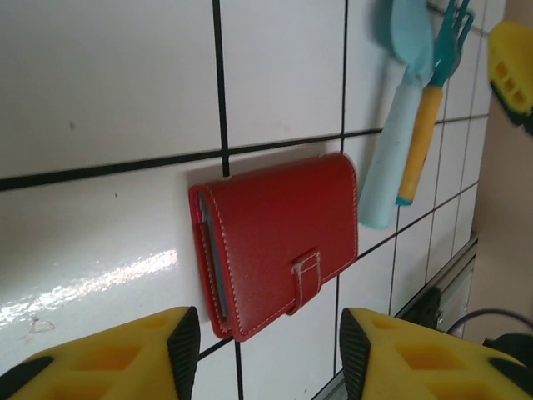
What is the forward (approach-axis) distance from the jaw tips to the red cover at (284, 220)? Give it in mm. Tell me briefly. Answer: 75 millimetres.
how much do we shift the wrist sideways to center the fingers on the red cover
Give it in mm. Tell me briefly. Answer: Best guess: 8 millimetres right.
